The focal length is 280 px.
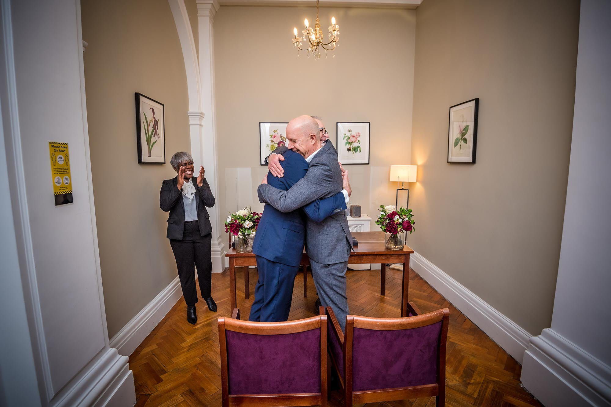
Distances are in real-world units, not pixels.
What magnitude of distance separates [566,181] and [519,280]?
927 mm

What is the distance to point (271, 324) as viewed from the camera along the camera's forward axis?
1.14 meters

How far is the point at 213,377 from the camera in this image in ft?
7.25

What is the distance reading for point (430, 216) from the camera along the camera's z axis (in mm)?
4070

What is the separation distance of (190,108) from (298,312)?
3.24 m

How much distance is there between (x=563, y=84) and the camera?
81.0 inches

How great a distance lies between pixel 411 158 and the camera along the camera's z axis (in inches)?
188

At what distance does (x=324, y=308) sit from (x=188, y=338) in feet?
6.01

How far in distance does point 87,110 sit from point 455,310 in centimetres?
403

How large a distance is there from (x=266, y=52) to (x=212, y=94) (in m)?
1.11

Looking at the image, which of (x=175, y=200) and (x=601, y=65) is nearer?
(x=601, y=65)

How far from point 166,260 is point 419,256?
3.59 meters

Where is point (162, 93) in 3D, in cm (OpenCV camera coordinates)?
(-167, -128, 329)

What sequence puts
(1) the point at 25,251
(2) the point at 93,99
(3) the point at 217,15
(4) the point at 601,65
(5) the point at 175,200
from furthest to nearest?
(3) the point at 217,15 → (5) the point at 175,200 → (2) the point at 93,99 → (4) the point at 601,65 → (1) the point at 25,251

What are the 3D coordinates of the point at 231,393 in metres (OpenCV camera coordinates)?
(-0.33, 0.85, 1.26)

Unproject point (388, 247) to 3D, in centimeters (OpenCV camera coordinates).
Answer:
(81, 43, 276)

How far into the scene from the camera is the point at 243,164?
4688 mm

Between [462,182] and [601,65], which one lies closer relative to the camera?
[601,65]

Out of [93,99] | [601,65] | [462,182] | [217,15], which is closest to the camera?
[601,65]

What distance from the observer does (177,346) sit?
102 inches

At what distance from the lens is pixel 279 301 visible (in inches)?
78.7

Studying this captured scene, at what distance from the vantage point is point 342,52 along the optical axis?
4555mm

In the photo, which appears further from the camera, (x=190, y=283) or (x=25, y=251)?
(x=190, y=283)
